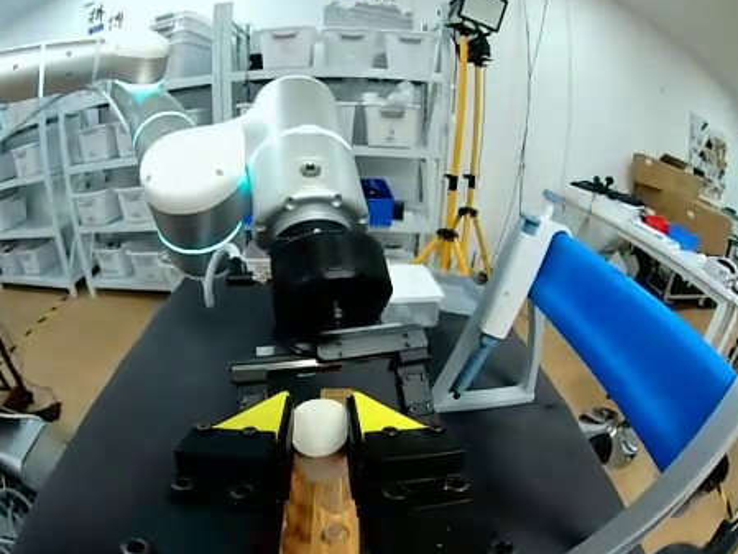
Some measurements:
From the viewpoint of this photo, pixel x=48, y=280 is 6.0 ft away.
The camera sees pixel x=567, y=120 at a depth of 7.3 ft.
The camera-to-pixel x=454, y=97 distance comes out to 5.3 ft.
